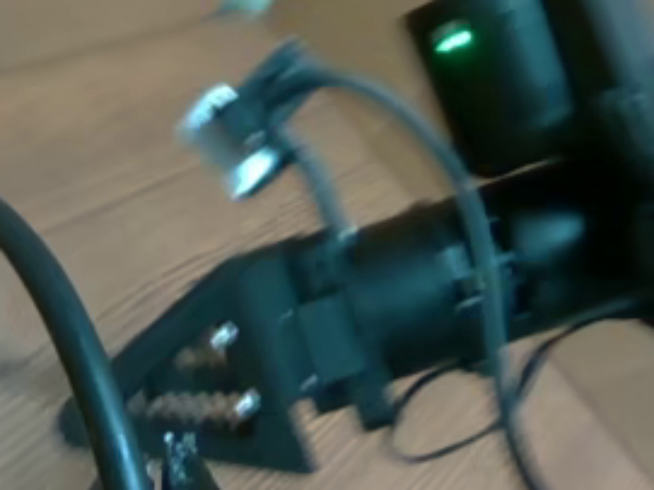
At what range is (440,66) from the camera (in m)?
0.273

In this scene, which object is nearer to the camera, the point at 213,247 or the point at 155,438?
the point at 155,438

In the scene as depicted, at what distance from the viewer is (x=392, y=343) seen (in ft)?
0.889

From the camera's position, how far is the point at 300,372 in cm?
24.0

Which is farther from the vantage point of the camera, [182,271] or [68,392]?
[182,271]

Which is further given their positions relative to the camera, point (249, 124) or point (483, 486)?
point (483, 486)

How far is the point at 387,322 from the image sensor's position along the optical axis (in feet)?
0.882

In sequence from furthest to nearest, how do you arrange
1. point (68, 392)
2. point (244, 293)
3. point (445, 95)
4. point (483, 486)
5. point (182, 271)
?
point (483, 486), point (182, 271), point (68, 392), point (445, 95), point (244, 293)

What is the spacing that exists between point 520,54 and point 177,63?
0.677 m

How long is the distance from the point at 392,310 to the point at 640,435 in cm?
77.5

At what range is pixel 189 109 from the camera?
33.50 inches

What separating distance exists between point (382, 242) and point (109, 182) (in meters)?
0.509

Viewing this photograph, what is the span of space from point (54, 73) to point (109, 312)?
27.1 cm

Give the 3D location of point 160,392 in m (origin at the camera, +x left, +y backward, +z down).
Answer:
(0.054, -0.249, 0.047)

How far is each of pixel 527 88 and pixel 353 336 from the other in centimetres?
9.5

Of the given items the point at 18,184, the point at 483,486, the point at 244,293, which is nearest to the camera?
the point at 244,293

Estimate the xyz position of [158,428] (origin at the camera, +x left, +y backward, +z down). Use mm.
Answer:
(53, -245, 58)

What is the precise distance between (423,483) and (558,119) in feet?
1.860

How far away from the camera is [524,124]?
0.871ft

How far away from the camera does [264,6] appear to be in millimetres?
1009

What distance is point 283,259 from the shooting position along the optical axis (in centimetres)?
25.1

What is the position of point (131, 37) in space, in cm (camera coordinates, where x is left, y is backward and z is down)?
(22.0, -85.7, -23.5)

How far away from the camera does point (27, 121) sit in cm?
70.8
